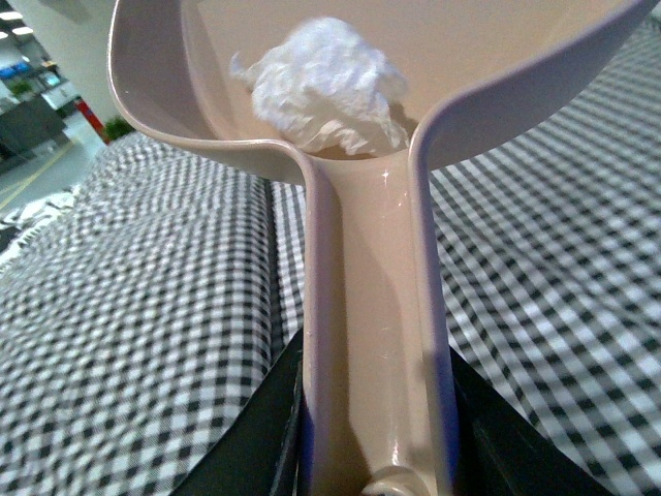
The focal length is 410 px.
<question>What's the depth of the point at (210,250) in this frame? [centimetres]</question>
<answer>54.0 cm</answer>
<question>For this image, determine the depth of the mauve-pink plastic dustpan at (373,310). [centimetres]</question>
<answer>9.6 cm</answer>
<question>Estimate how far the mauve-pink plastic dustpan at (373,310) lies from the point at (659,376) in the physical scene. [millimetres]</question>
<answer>296 mm</answer>
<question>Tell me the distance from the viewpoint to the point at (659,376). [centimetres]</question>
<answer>28.3 cm</answer>
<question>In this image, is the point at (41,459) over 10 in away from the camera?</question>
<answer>Yes</answer>
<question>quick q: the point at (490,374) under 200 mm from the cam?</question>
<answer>No</answer>
